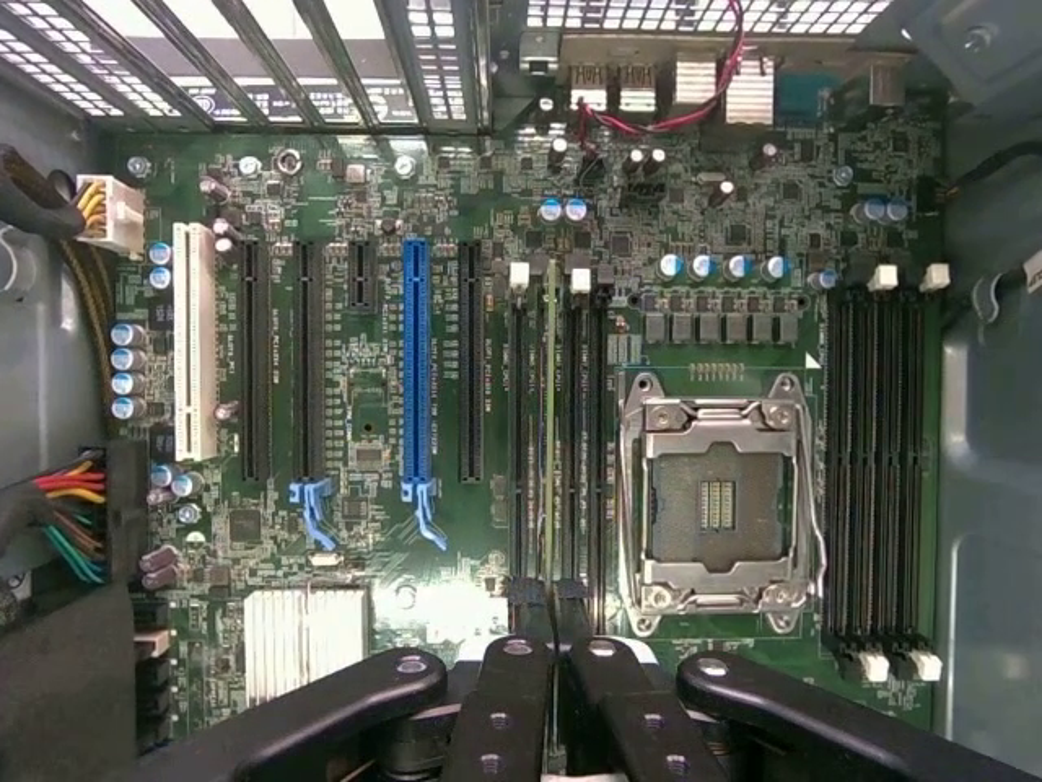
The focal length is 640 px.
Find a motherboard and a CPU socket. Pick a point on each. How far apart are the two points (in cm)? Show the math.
Motherboard: pixel (435, 373), depth ≈ 24.9 cm
CPU socket: pixel (718, 520), depth ≈ 25.1 cm
Difference in the image plane ≈ 12.5 cm
Depth difference = 25.1 - 24.9 = 0.2 cm
Distance = √(difference in the image plane² + depth difference²) = √(12.5² + 0.2²) = 12.5 cm
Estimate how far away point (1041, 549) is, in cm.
21.3
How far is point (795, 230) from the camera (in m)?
0.252
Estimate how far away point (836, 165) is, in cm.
25.3
